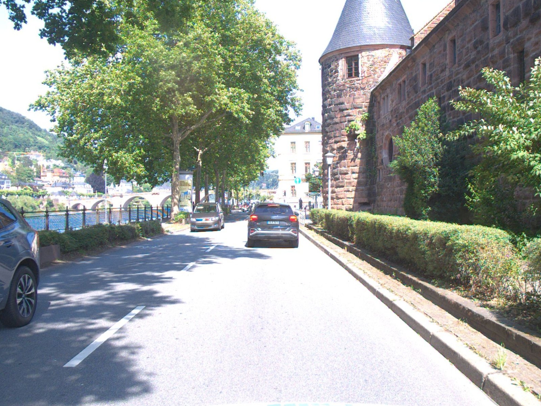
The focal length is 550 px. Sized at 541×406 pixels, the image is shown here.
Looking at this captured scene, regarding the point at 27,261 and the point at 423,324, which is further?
the point at 27,261

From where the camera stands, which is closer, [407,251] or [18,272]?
[18,272]

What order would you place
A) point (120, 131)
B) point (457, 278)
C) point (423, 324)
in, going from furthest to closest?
point (120, 131) → point (457, 278) → point (423, 324)

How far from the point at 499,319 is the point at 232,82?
3977 centimetres

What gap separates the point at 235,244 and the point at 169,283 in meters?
9.88

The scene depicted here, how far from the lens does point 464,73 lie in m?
21.9

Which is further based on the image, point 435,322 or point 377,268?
point 377,268

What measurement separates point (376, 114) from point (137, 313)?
32568mm

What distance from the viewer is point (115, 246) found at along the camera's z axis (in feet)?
67.4

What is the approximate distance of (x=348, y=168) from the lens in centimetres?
3895

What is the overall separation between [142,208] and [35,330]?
37997mm

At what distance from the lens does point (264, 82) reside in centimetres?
3914

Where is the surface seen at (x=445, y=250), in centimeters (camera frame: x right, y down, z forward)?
(253, 65, 789)

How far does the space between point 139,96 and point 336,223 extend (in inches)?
948

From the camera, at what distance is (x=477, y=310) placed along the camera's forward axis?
610 cm

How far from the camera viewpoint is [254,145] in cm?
6951

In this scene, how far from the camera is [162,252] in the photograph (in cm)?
1750

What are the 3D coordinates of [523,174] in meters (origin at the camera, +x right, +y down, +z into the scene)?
(5.89, -0.63, 12.66)

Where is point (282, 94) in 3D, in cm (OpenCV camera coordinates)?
(90, -816, 4309)

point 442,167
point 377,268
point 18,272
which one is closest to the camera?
point 18,272

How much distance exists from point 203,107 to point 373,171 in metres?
14.3

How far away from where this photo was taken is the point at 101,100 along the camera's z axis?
3736cm

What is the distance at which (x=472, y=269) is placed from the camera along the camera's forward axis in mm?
7251
